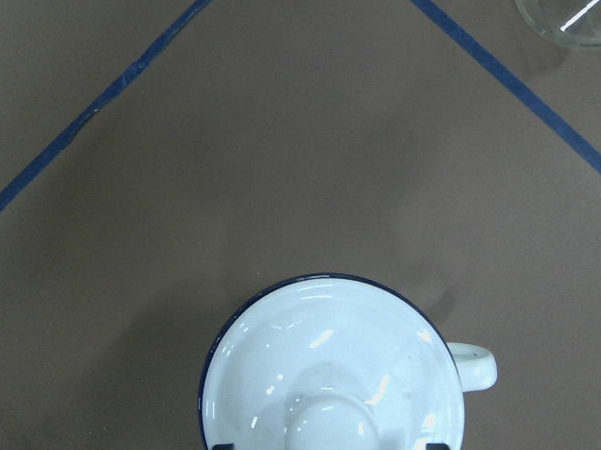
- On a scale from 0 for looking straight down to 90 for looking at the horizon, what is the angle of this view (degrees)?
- about 5°
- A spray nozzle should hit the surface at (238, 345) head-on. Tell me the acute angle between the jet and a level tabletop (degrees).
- about 89°
